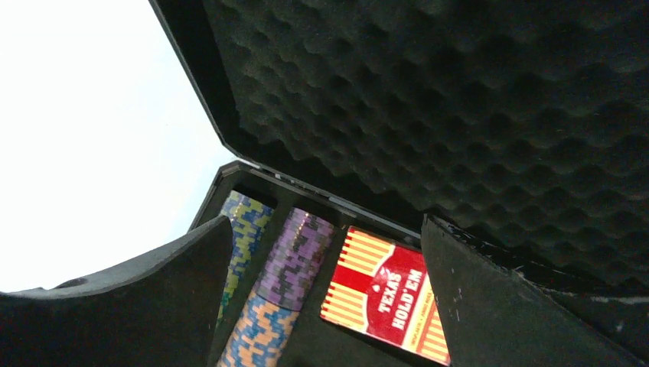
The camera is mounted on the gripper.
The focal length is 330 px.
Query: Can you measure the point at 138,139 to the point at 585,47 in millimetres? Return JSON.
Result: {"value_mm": 366}
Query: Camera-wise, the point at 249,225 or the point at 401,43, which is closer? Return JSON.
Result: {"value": "point at 401,43"}
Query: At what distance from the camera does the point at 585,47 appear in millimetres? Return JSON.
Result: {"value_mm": 111}
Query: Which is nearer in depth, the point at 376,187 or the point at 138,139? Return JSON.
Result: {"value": "point at 376,187"}
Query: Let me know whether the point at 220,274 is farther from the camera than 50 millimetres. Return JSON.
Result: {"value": true}
